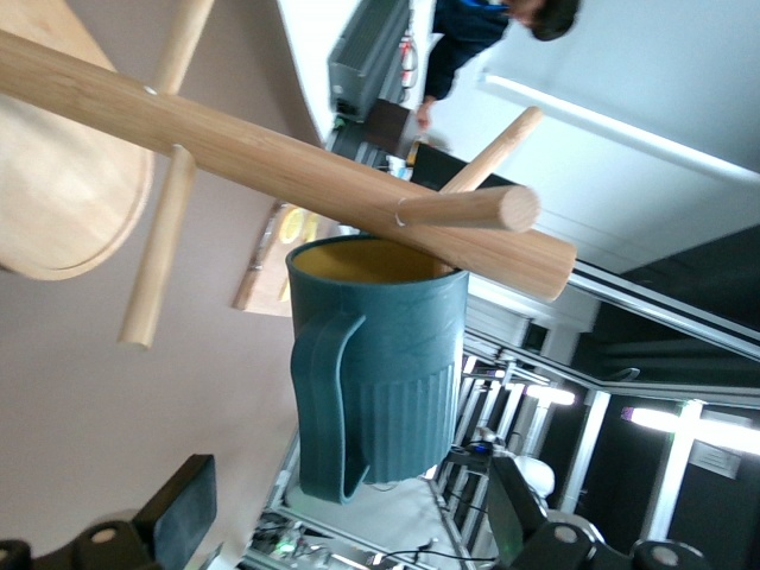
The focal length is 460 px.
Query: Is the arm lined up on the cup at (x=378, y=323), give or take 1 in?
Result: No.
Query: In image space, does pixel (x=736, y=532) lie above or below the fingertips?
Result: Below.
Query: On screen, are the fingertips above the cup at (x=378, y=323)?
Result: No.
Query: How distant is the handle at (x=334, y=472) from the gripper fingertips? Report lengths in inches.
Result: 0.4
